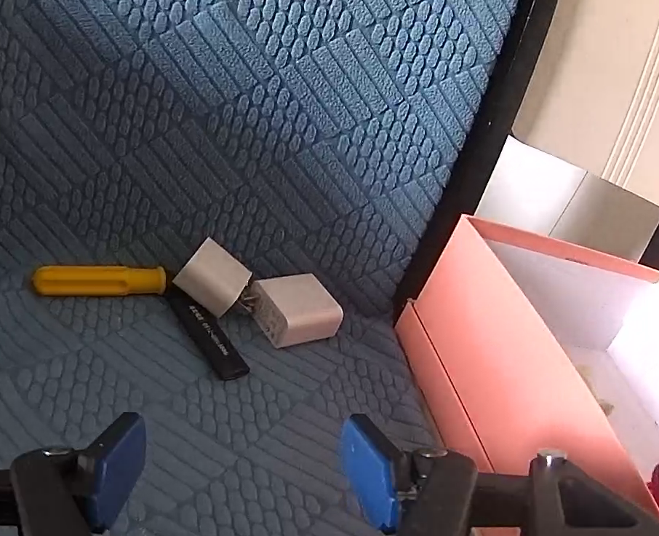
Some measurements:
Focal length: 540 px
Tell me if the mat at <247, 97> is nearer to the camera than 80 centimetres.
yep

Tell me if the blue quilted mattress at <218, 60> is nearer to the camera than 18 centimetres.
nope

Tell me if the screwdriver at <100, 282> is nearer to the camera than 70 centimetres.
yep

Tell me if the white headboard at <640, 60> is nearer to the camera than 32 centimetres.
nope

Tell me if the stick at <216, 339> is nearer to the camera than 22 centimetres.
nope

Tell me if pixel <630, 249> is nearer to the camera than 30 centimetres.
nope

